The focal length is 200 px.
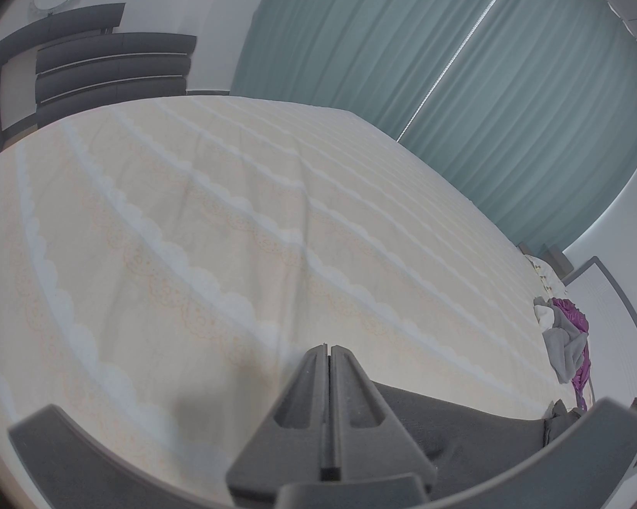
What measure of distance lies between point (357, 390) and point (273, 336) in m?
0.07

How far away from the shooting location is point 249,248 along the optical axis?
0.15m

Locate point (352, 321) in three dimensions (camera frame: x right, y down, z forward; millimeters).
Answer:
(26, 52, 149)

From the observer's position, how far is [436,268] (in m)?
0.25

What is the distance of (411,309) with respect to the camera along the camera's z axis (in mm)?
185

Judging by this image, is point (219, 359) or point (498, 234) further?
point (498, 234)

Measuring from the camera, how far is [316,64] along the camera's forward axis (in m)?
1.14

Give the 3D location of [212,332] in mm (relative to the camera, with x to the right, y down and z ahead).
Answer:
(-62, 45, 104)

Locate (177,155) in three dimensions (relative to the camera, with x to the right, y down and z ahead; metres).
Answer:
(-0.158, -0.108, 0.181)

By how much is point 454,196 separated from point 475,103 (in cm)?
83.5

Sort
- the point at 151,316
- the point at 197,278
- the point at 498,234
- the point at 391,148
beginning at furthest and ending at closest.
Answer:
the point at 498,234, the point at 391,148, the point at 197,278, the point at 151,316

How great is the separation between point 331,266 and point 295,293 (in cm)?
4.6

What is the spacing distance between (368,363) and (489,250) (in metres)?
0.60

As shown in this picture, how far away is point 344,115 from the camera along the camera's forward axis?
828mm

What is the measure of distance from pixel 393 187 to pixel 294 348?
368mm

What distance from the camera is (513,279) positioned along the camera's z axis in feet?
1.43

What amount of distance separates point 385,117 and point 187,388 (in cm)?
159.8

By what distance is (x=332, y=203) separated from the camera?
242mm

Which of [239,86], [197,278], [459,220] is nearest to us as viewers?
[197,278]

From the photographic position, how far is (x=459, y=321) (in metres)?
0.20

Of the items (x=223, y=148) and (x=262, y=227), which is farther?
(x=223, y=148)

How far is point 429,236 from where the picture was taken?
31.1cm

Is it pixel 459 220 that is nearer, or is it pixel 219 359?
pixel 219 359
